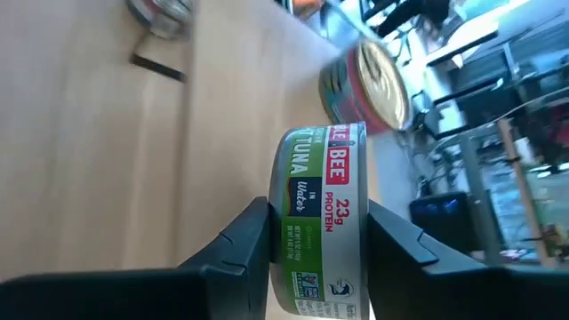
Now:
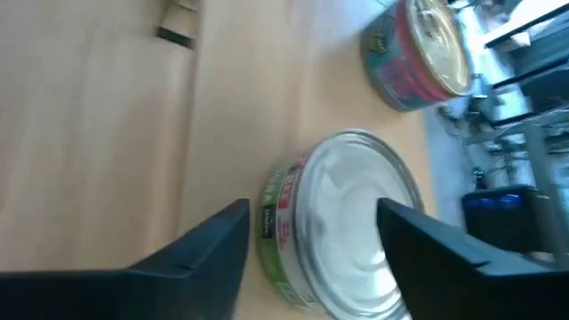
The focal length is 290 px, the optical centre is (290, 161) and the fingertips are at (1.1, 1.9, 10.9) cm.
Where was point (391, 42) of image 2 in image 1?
[344, 84]
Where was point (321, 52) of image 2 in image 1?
[288, 88]
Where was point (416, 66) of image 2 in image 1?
[363, 105]
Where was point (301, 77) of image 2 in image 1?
[273, 110]
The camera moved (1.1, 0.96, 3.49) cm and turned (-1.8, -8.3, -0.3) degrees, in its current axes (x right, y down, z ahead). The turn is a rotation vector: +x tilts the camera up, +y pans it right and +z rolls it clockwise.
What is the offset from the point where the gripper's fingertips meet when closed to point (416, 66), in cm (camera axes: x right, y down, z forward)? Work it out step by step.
Same point in image 1: (363, 105)
Lens distortion: small
Corrected for the turn = (363, 105) rotated by (1.8, 8.3, 0.3) degrees = (411, 93)
Parallax in y = 93 - 66 = 27 px
Pixels from centre = 93 - 161 = -68 px
Depth = (focal length * move down - pixels from centre * move ahead) / parallax = (290 * 0.96 - (-68) * 3.49) / 27 = (278.4 - (-237.32)) / 27 = 515.72 / 27 = 19.1 cm
Right of the camera ≈ 8.4 cm
Down from the camera ≈ -6.4 cm
Offset = (right, down, depth) - fingertips = (8.4, -6.4, 19.1) - (1.1, 1.9, 10.9) = (7.3, -8.3, 8.2) cm
Between the fingers? no
